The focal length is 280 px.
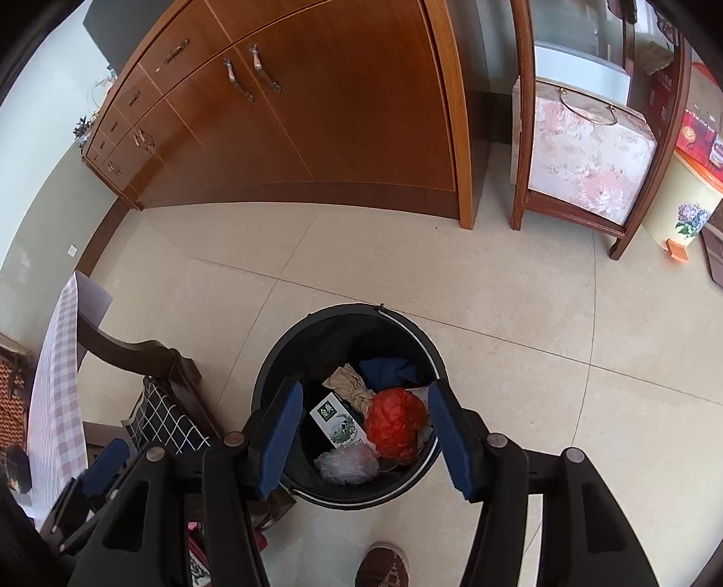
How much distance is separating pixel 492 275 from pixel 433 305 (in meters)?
0.148

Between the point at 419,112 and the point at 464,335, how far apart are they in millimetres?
433

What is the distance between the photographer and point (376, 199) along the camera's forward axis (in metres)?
0.716

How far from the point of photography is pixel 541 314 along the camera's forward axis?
488 mm

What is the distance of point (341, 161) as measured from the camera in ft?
2.045

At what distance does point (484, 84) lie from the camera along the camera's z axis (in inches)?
19.92

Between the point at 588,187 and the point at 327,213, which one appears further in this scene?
the point at 327,213

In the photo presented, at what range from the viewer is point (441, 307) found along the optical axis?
1.858ft

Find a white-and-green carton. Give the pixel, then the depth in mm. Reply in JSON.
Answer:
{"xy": [335, 419], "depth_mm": 400}

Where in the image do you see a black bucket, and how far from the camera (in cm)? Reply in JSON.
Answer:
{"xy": [342, 311], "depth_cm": 34.7}

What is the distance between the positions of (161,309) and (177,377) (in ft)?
1.529

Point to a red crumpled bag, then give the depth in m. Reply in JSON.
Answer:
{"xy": [394, 424], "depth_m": 0.321}

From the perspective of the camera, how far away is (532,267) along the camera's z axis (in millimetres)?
540

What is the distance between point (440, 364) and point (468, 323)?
11.23 inches

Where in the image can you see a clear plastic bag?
[346, 462]

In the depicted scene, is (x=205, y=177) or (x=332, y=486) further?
(x=205, y=177)

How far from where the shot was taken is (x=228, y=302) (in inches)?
30.40

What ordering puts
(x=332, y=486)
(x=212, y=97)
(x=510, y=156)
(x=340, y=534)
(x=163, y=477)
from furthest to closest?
1. (x=510, y=156)
2. (x=212, y=97)
3. (x=340, y=534)
4. (x=332, y=486)
5. (x=163, y=477)

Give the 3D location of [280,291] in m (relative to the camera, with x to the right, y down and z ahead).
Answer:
(-0.215, -0.007, 0.723)

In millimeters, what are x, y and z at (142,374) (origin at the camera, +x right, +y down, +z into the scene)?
(-548, 191, 523)

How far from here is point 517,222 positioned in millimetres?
568

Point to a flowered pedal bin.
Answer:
(686, 211)
